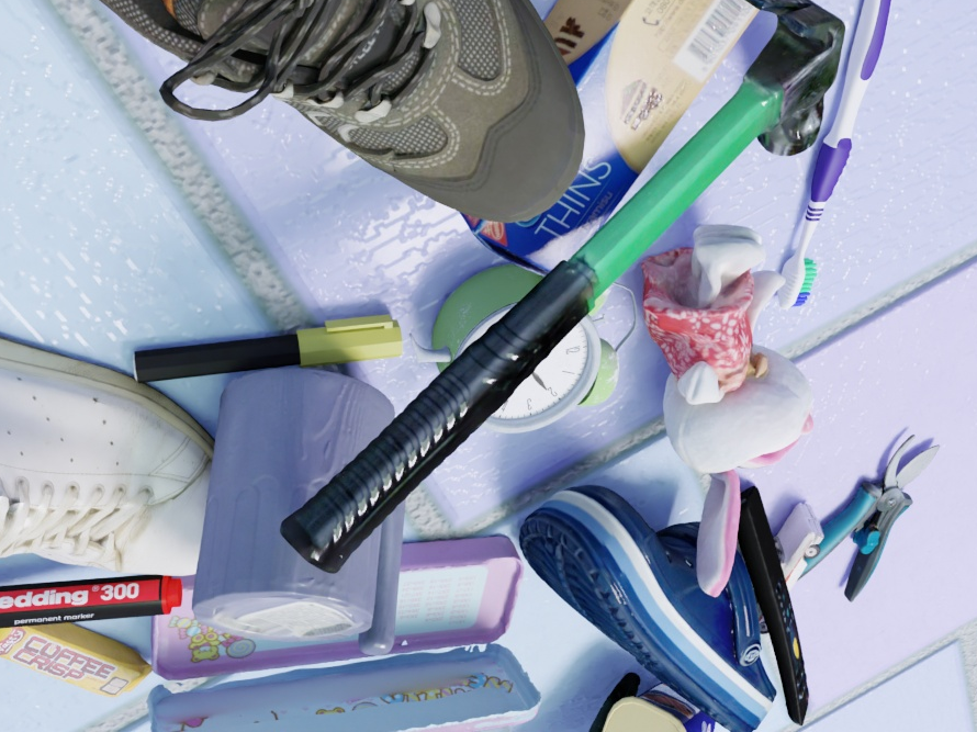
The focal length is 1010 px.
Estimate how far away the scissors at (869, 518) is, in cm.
71.6
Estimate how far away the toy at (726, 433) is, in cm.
54.6
